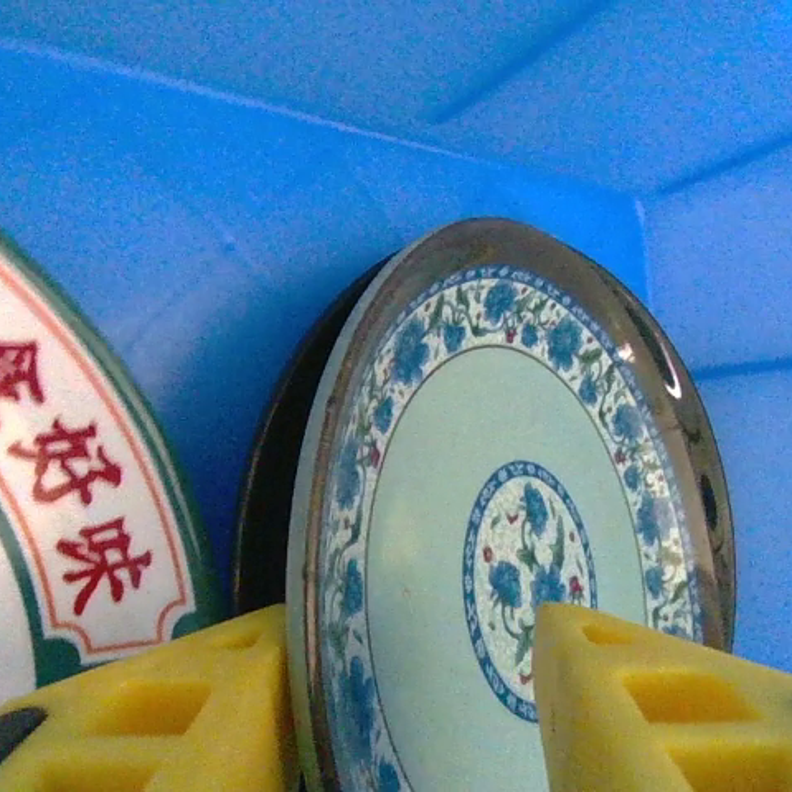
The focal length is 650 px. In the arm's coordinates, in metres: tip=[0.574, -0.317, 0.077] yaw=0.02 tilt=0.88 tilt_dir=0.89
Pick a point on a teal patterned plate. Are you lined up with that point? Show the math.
Teal patterned plate: pixel (507, 454)
Where the gripper would land, going straight down: (361, 622)
Gap right in the image ≈ 0.042 m
Gap up in the image ≈ 0.030 m
Image right, in the arm's axes = (cos(yaw), sin(yaw)) = (cos(0.02), sin(0.02)) = (1.000, 0.020)
Image up, in the arm's axes = (-sin(yaw), cos(yaw)) = (-0.020, 1.000)
Move = gap right · image right + gap up · image up = 0.042 · (1.000, 0.020) + 0.030 · (-0.020, 1.000) = (0.041, 0.031) m
Target = tip + move = (0.574, -0.317) + (0.041, 0.031) = (0.615, -0.286) m
Length of the move = √(0.041² + 0.031²) = 0.051 m
Lined up (within 0.02 m)? 0.051 ≥ 0.02, so no
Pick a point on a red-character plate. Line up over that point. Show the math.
Red-character plate: pixel (45, 543)
Where the gripper would land, going straight down: (361, 622)
Gap right in the image ≈ -0.046 m
Gap up in the image ≈ 0.014 m
Image right, in the arm's axes = (cos(yaw), sin(yaw)) = (cos(0.02), sin(0.02)) = (1.000, 0.020)
Image up, in the arm's axes = (-sin(yaw), cos(yaw)) = (-0.020, 1.000)
Move = gap right · image right + gap up · image up = -0.046 · (1.000, 0.020) + 0.014 · (-0.020, 1.000) = (-0.046, 0.013) m
Target = tip + move = (0.574, -0.317) + (-0.046, 0.013) = (0.528, -0.304) m
Length of the move = √((-0.046)² + 0.013²) = 0.048 m
Lined up before moving (within 0.02 m)? 0.048 ≥ 0.02, so no
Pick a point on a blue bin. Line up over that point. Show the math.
Blue bin: pixel (203, 164)
Where the gripper would land, going straight down: (361, 622)
Gap right in the image ≈ -0.023 m
Gap up in the image ≈ 0.083 m
Image right, in the arm's axes = (cos(yaw), sin(yaw)) = (cos(0.02), sin(0.02)) = (1.000, 0.020)
Image up, in the arm's axes = (-sin(yaw), cos(yaw)) = (-0.020, 1.000)
Move = gap right · image right + gap up · image up = -0.023 · (1.000, 0.020) + 0.083 · (-0.020, 1.000) = (-0.025, 0.083) m
Target = tip + move = (0.574, -0.317) + (-0.025, 0.083) = (0.549, -0.234) m
Length of the move = √((-0.025)² + 0.083²) = 0.087 m
Lined up before moving (within 0.02 m)? 0.087 ≥ 0.02, so no
